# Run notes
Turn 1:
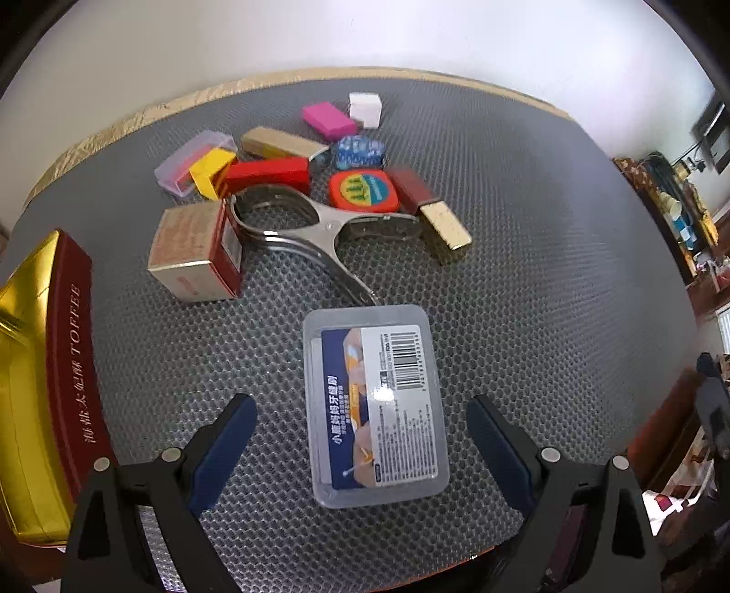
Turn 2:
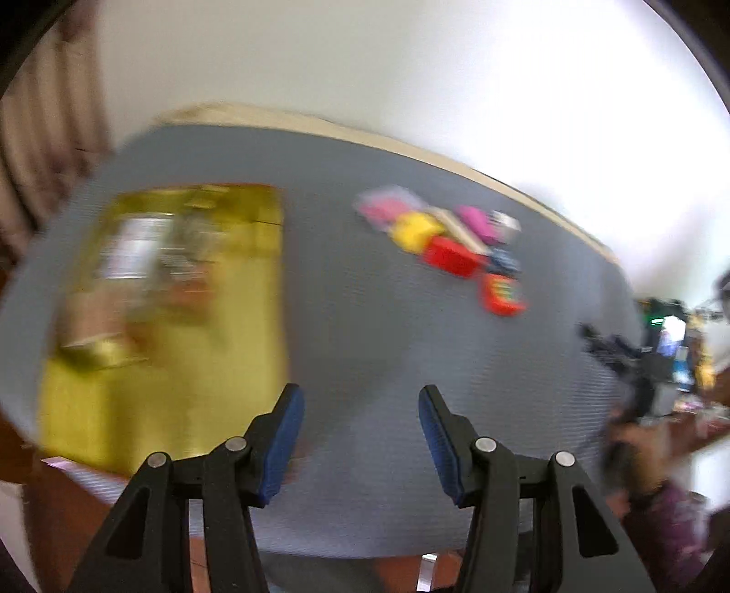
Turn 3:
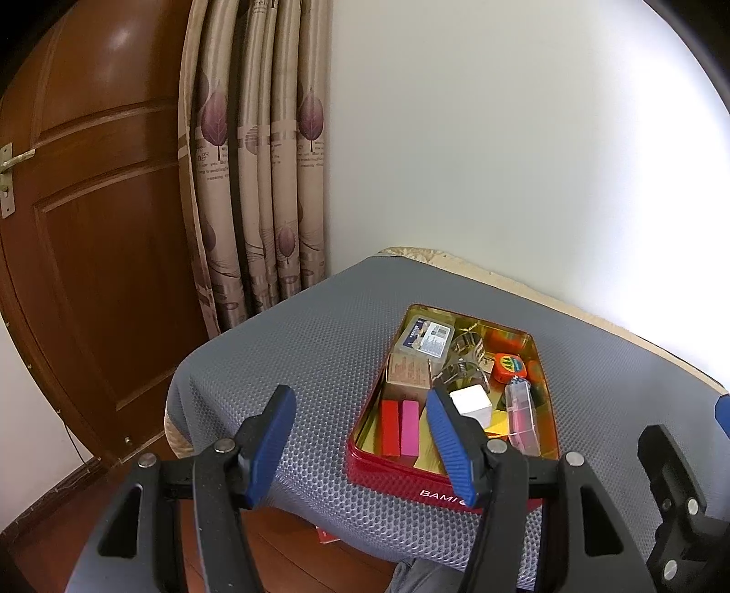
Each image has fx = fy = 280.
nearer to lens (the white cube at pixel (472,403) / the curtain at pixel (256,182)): The white cube
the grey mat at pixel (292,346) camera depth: 37cm
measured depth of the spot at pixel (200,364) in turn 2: 19cm
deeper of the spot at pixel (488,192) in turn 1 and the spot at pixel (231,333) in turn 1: The spot at pixel (488,192) in turn 1
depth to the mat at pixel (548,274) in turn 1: 20cm
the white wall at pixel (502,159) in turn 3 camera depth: 49cm
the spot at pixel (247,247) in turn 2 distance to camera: 24cm
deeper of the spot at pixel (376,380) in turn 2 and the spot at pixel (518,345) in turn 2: The spot at pixel (518,345) in turn 2
